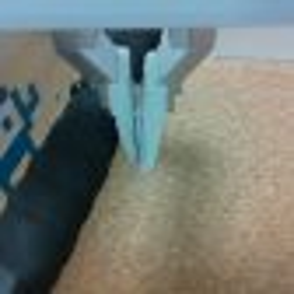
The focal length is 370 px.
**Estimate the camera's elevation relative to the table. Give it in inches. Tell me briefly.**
The lens's height over the table is 10.8 inches.

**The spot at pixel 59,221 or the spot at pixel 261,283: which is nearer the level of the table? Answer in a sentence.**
Of the spot at pixel 59,221 and the spot at pixel 261,283, the spot at pixel 261,283 is lower.

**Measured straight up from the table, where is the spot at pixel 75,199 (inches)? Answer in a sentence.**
Relative to the table, the height of the spot at pixel 75,199 is 1.3 inches.

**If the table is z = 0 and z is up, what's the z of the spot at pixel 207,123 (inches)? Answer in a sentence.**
Measured up from the table, the spot at pixel 207,123 is at 0.0 inches.

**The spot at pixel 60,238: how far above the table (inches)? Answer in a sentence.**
Measured up from the table, the spot at pixel 60,238 is at 1.1 inches.

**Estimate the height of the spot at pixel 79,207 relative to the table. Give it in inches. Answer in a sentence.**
Measured up from the table, the spot at pixel 79,207 is at 1.0 inches.

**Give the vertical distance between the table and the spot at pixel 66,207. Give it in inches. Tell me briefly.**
The spot at pixel 66,207 is 1.4 inches above the table.

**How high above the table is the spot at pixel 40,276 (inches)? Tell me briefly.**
The spot at pixel 40,276 is 1.0 inches above the table.

